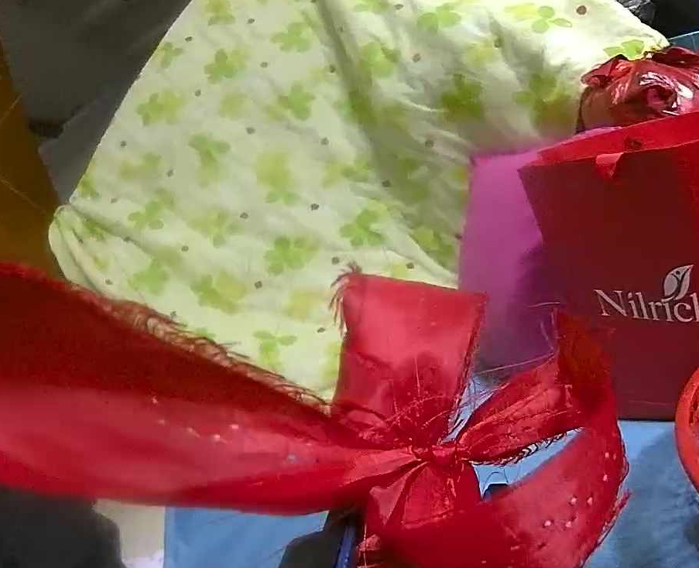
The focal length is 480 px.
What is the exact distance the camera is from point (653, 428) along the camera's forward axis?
1.453 ft

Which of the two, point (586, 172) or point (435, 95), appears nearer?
point (586, 172)

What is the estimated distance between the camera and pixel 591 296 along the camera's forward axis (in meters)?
0.439

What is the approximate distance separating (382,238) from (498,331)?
1.792 ft

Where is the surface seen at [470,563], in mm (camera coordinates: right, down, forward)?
(20, 47, 68)

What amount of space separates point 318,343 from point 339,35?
73.4 centimetres

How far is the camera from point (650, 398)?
0.438 meters

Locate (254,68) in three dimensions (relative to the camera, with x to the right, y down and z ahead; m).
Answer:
(-0.260, -0.570, 1.135)

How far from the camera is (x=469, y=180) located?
2.987ft

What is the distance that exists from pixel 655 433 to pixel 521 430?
0.460 metres

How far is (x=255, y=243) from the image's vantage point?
3.856ft

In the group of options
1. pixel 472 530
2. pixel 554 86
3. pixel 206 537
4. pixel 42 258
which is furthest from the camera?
pixel 42 258

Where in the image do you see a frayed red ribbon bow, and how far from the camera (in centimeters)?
[418, 464], 9.3 centimeters

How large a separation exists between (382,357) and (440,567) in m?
0.055

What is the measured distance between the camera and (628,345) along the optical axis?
429 millimetres

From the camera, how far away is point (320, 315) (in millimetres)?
1141

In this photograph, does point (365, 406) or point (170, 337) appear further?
point (365, 406)

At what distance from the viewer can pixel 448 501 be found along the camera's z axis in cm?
8.7
